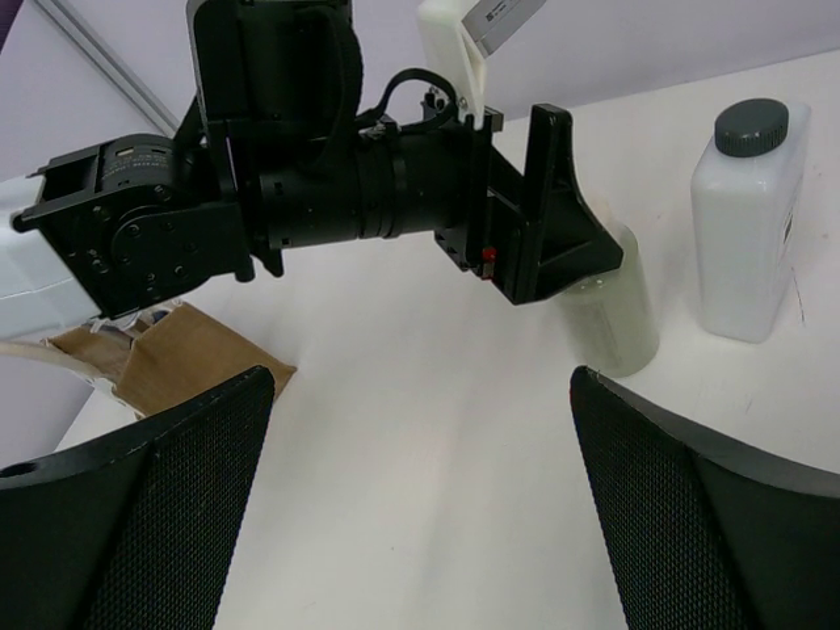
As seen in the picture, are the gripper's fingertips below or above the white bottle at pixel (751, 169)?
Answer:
below
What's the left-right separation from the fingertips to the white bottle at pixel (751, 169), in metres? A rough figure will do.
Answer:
0.18 right
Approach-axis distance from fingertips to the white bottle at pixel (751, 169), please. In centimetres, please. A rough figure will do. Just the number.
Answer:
16
